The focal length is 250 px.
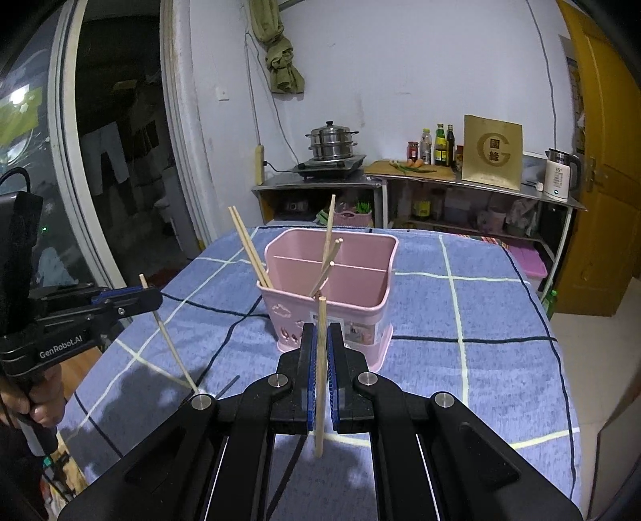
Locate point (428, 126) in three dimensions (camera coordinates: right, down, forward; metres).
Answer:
(0.661, -0.864, 1.206)

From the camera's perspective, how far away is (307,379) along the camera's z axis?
8.0 cm

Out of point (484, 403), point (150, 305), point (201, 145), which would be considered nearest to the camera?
point (150, 305)

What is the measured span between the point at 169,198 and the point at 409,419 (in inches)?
85.41

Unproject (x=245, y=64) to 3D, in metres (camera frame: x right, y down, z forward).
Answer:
(-0.437, -1.218, 1.042)

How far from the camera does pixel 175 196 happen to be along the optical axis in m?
1.669

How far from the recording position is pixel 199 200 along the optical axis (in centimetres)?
115.4

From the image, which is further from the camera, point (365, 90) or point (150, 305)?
point (365, 90)

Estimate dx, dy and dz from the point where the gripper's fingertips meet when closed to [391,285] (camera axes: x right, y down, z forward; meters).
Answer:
(0.072, -0.020, 0.114)

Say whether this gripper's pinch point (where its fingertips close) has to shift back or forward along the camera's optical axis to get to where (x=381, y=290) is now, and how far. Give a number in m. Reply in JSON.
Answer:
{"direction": "forward", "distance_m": 0.129}

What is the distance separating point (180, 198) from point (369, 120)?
1470mm

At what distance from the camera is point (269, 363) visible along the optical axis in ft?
1.009

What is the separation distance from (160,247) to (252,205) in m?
1.943

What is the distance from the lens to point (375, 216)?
1212 millimetres

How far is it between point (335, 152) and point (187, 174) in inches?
31.97

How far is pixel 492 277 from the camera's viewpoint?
15.28 inches

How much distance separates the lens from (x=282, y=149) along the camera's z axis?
153.3cm

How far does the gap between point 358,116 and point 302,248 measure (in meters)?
1.424

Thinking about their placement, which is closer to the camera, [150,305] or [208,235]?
[150,305]

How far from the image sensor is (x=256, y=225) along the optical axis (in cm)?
148.5

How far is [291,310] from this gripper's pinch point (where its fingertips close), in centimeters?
14.7

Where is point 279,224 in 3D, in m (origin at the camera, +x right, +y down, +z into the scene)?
(-0.242, -0.274, 1.496)

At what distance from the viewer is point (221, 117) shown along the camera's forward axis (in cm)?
104.5

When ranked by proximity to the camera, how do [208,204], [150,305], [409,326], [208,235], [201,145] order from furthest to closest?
1. [208,235]
2. [208,204]
3. [201,145]
4. [409,326]
5. [150,305]

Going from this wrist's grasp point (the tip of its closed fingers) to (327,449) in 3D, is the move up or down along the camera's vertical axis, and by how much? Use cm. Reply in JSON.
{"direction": "down", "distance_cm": 14.8}

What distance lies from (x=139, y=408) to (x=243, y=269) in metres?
0.358

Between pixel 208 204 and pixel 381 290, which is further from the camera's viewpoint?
pixel 208 204
